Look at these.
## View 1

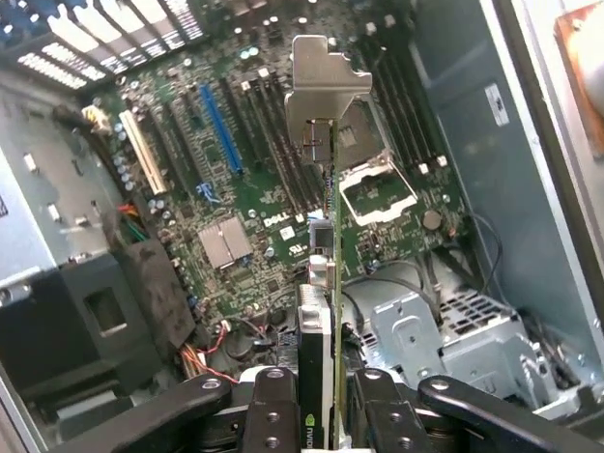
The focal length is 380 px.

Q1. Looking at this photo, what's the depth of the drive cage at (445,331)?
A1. The distance from the camera to the drive cage at (445,331) is 35.8 cm.

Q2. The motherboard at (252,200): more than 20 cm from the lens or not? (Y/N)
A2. Y

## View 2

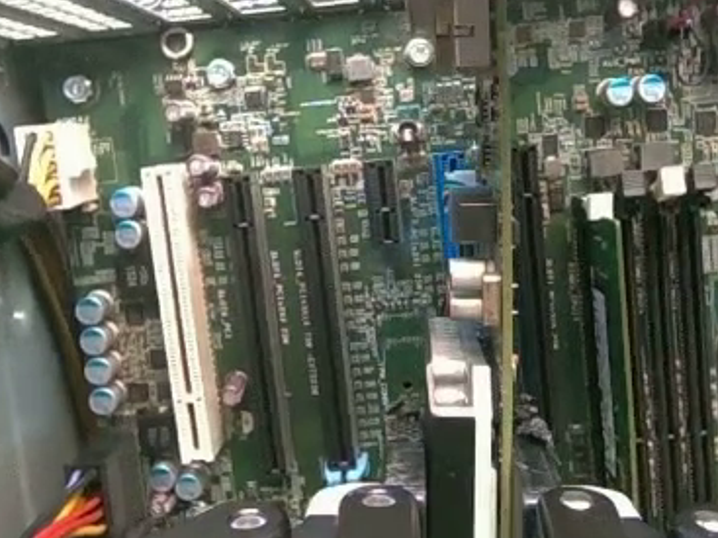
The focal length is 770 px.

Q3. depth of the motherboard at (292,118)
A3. Relative to the camera, the motherboard at (292,118) sits at a depth of 22.7 cm.

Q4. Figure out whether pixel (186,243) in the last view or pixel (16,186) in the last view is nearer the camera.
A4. Looking at pixel (16,186) in the last view and pixel (186,243) in the last view, what sits nearer the lens is pixel (16,186) in the last view.

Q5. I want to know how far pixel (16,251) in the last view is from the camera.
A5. The distance between the lens and pixel (16,251) in the last view is 22.4 cm.

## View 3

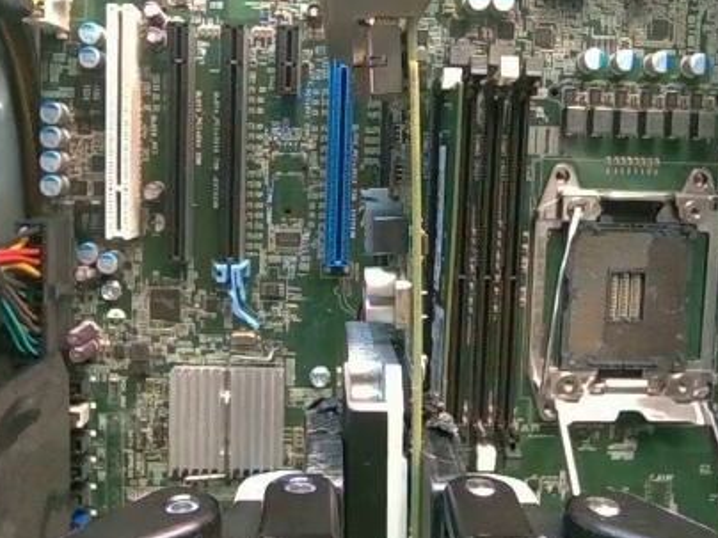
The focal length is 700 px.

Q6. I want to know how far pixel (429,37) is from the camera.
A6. The camera is separated from pixel (429,37) by 26.5 cm.

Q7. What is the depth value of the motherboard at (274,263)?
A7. In camera coordinates, the motherboard at (274,263) has a depth of 27.5 cm.

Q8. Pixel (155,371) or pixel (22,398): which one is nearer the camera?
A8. Of pixel (155,371) and pixel (22,398), the camera is closer to pixel (22,398).

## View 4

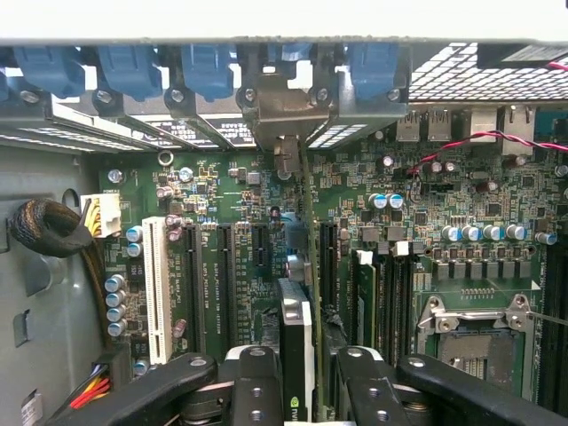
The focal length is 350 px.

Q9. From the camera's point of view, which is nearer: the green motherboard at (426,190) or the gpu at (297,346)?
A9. Out of the green motherboard at (426,190) and the gpu at (297,346), closest to the camera is the gpu.

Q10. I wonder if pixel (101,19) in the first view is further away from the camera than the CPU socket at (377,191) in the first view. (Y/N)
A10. N

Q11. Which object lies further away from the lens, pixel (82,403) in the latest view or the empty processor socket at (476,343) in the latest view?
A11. Of pixel (82,403) in the latest view and the empty processor socket at (476,343) in the latest view, the one farther from the camera is the empty processor socket at (476,343) in the latest view.

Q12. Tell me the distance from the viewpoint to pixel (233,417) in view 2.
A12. By my estimate, pixel (233,417) in view 2 is 24.2 cm from the camera.

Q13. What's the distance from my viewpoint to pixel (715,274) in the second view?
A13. Pixel (715,274) in the second view sits 22.7 cm from the camera.

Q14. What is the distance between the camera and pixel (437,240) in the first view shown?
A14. The depth of pixel (437,240) in the first view shown is 40.8 cm.

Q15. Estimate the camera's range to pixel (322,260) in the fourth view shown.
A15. The distance from the camera to pixel (322,260) in the fourth view shown is 21.1 cm.

